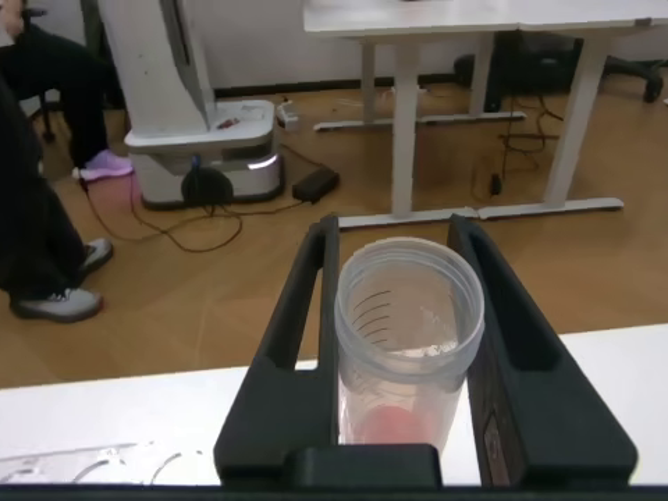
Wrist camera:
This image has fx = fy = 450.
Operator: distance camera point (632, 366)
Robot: That's 0.31 m.
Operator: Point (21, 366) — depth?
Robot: Somewhere near 1.27 m.
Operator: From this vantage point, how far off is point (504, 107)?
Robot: Estimated at 2.61 m.
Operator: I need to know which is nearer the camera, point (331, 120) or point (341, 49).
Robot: Going with point (331, 120).
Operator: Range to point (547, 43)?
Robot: That's 2.82 m.
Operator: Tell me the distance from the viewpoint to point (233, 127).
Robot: That's 1.80 m.
